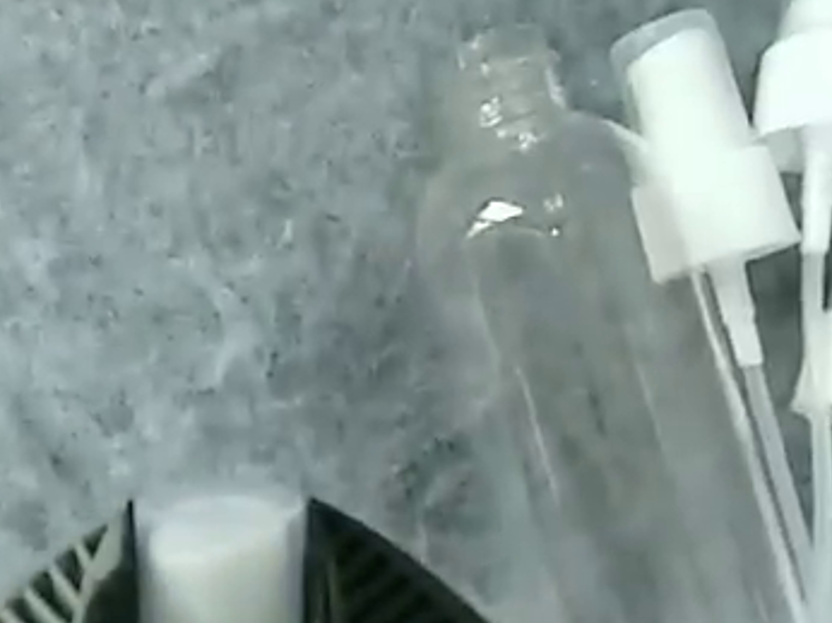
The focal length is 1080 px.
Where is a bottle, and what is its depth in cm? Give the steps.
Pixel: (633, 585)
Endpoints: (458, 424), (718, 366)
Apparent span = sqrt((718 - 458)^2 + (424 - 366)^2) = 266 px
True span: about 4.7 cm
Distance = focal length * true span / apparent span = 1080 * 4.7 / 266 = 19.1 cm
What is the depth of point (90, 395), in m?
0.213
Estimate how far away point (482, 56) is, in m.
0.209
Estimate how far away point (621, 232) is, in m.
0.192
